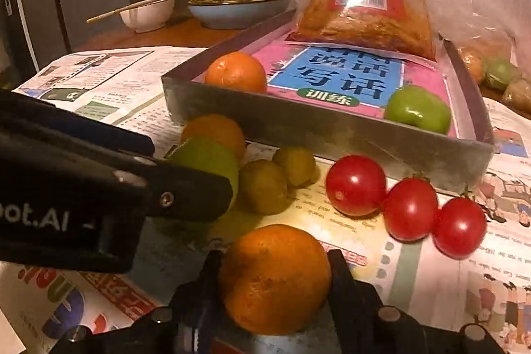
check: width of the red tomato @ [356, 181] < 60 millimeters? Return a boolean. True
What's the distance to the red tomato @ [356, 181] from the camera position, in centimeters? The depth of the red tomato @ [356, 181] is 13.7 centimeters.
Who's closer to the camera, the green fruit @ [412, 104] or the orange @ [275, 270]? The nearer to the camera, of the green fruit @ [412, 104] and the orange @ [275, 270], is the orange.
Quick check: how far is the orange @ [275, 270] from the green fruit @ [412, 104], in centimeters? Straight-line distance, the orange @ [275, 270] to the green fruit @ [412, 104]: 12.2 centimeters.
